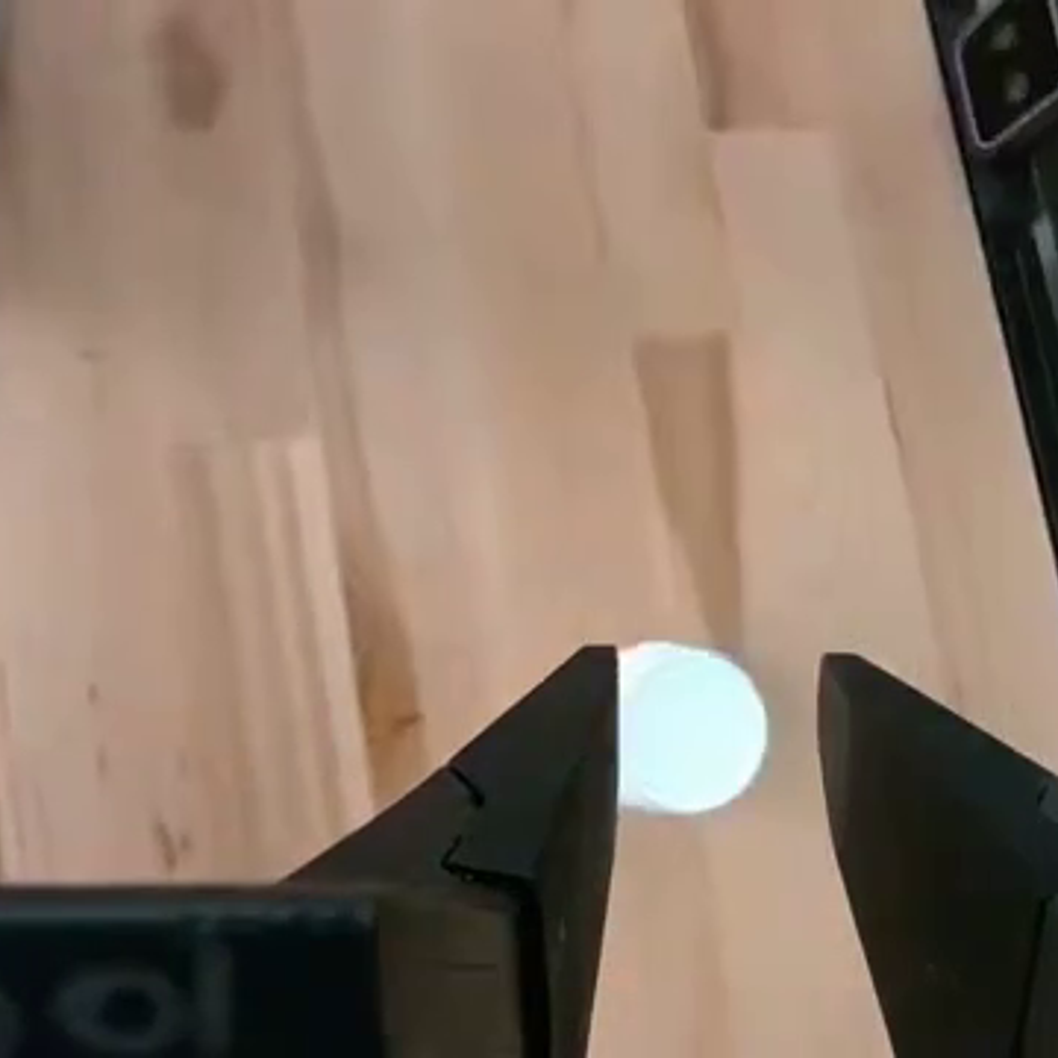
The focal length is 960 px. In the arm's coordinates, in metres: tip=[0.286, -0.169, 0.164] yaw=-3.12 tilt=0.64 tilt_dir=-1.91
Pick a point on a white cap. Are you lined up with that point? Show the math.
White cap: pixel (683, 730)
Spot straight below the gripper: (527, 747)
Error right in the image ~ 0.027 m
Error up in the image ~ 0.002 m
Image right, in the arm's axes = (cos(yaw), sin(yaw)) = (cos(-3.12), sin(-3.12)) = (-1.000, -0.022)
Image up, in the arm's axes = (-sin(yaw), cos(yaw)) = (0.022, -1.000)
Move = error right * image right + error up * image up = 0.027 * (-1.000, -0.022) + 0.002 * (0.022, -1.000) = (-0.027, -0.003) m
Target = tip + move = (0.286, -0.169) + (-0.027, -0.003) = (0.259, -0.172) m
Distance to move = sqrt((-0.027)**2 + (-0.003)**2) = 0.027 m
Lined up (within 0.02 m)? 0.027 >= 0.02, so no
